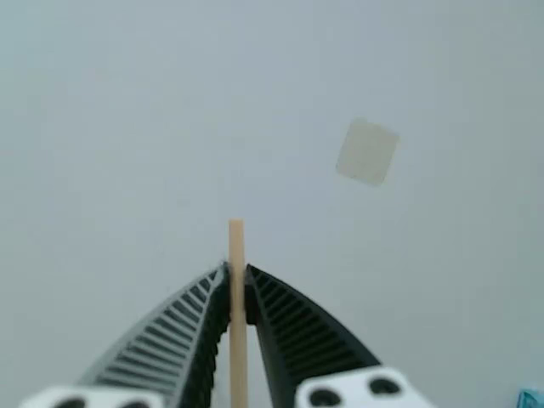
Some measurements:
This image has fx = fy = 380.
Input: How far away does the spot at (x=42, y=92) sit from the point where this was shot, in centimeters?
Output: 35 cm
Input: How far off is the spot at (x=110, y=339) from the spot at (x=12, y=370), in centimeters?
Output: 10 cm
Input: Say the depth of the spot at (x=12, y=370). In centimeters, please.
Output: 39 cm
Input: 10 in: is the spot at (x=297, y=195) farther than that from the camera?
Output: Yes
